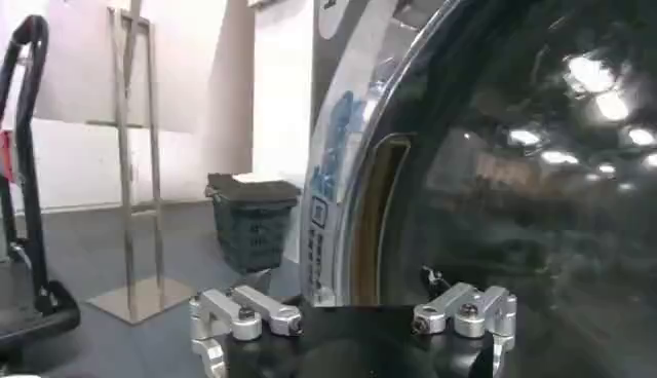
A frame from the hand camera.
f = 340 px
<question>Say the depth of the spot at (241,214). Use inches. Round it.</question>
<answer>54</answer>
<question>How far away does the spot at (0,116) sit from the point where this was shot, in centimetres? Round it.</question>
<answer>104</answer>
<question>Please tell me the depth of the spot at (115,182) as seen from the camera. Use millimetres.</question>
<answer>2571</answer>
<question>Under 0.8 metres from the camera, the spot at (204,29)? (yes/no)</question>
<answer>no</answer>
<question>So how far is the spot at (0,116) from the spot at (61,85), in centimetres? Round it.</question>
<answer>20</answer>
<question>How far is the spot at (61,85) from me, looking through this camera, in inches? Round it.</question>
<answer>42</answer>
